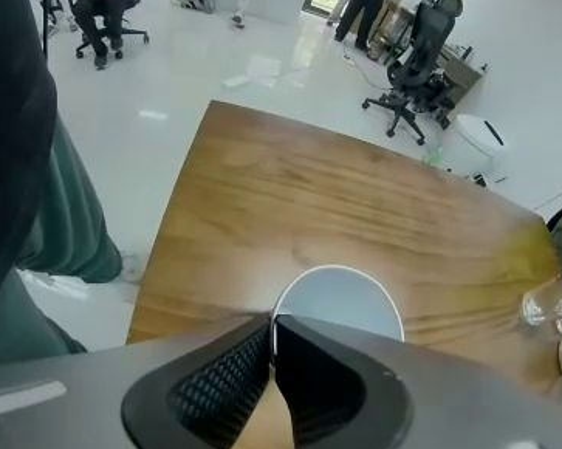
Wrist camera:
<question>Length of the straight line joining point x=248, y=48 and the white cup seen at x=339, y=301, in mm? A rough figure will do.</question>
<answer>2563</answer>
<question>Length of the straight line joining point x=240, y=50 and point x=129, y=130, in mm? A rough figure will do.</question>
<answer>1474</answer>
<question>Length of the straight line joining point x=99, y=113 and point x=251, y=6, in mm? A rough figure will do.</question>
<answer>2637</answer>
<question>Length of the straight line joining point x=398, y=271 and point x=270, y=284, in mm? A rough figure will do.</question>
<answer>156</answer>
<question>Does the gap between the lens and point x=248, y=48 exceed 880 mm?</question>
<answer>yes</answer>
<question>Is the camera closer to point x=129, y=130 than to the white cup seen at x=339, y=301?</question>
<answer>no</answer>
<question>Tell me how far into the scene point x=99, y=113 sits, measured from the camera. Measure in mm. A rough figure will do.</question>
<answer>1096</answer>
